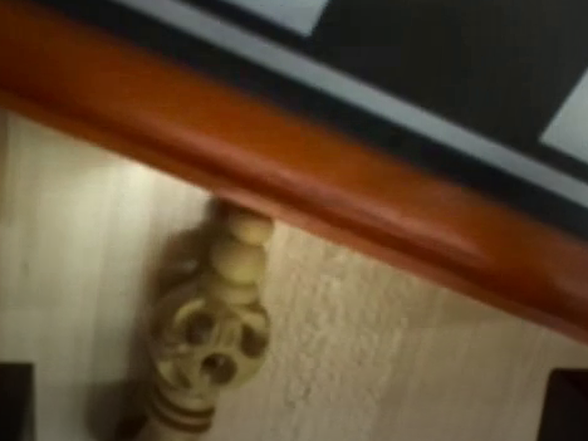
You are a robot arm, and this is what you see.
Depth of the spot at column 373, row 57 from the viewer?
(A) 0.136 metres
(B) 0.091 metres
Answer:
(A)
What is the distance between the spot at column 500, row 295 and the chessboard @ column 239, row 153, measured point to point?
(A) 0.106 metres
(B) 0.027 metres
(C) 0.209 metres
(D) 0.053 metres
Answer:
(D)
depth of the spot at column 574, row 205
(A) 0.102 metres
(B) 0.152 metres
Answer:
(B)
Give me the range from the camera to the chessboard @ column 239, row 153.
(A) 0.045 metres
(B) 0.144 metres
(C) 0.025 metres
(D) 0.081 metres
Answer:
(B)
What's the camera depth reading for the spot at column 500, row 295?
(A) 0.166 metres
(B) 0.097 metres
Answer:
(A)
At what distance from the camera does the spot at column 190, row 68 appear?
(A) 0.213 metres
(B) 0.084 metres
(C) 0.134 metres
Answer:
(C)
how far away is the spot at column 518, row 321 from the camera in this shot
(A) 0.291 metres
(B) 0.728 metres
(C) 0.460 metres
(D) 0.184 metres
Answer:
(D)
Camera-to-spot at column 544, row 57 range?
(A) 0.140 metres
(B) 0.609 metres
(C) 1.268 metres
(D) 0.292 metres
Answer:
(A)
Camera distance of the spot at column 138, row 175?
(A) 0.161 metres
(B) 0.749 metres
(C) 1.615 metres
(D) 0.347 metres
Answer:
(A)
